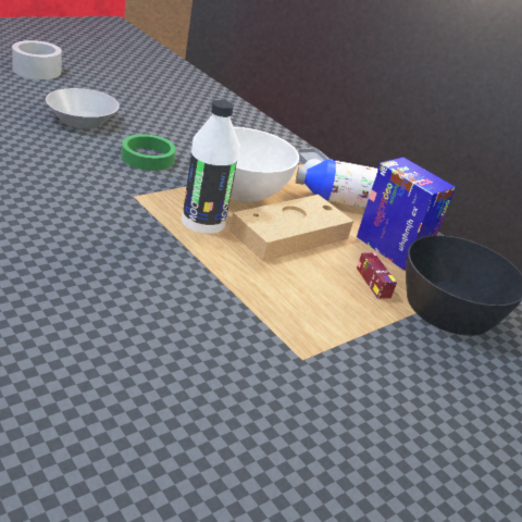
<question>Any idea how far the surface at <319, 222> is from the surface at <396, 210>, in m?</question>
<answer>0.12m</answer>
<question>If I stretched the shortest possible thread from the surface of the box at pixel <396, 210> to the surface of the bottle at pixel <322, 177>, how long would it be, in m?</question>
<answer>0.04m</answer>
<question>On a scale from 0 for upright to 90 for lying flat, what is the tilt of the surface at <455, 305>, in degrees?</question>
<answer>11°</answer>
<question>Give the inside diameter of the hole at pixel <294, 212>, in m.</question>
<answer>0.04m</answer>
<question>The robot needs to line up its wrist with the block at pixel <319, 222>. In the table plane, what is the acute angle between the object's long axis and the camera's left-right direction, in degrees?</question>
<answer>37°</answer>
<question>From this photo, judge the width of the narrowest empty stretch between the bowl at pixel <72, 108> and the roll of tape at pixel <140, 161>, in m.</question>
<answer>0.07m</answer>
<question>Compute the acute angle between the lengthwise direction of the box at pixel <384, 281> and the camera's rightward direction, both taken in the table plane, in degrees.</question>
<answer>73°</answer>
